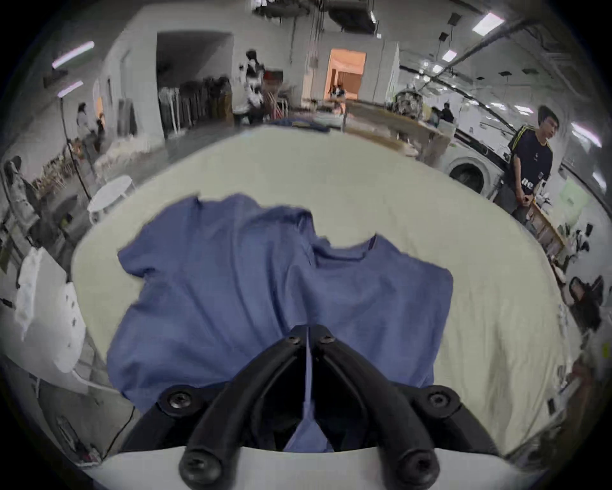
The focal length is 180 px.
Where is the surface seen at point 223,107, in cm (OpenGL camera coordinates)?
(-191.4, 321.6, -313.4)

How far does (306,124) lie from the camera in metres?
0.703

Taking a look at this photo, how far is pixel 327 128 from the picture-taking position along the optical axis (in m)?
0.723

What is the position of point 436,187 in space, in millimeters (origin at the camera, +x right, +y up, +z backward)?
(499, 222, -558)

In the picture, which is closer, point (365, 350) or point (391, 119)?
point (365, 350)

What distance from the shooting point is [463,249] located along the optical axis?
343mm

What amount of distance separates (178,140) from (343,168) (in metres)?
3.279

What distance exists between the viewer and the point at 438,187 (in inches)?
22.24

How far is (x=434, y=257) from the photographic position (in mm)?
306

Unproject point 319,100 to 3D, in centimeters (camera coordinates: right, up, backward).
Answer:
(25.1, 270.2, -268.9)

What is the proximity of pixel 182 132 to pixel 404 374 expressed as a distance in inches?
161.88

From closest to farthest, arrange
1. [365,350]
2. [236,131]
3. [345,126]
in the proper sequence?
[365,350], [345,126], [236,131]

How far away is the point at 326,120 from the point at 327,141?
2.982 m

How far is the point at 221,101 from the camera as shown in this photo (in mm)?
2984

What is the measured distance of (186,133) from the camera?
2471 millimetres

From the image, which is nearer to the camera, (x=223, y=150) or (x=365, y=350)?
(x=365, y=350)

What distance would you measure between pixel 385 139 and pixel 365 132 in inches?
8.27

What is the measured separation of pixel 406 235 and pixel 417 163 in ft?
2.100

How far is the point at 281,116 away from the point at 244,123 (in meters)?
1.043

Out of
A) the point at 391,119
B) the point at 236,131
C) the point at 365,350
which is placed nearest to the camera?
the point at 365,350

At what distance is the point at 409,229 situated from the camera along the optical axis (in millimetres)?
347

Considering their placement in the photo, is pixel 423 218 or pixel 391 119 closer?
pixel 423 218

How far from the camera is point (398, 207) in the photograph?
0.395 meters
